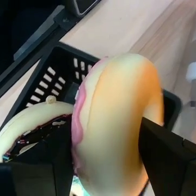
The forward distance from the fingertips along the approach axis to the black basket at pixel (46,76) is 6.5 cm.
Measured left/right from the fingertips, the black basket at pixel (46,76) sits 5.5 cm to the left.
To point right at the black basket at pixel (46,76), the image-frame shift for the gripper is up.
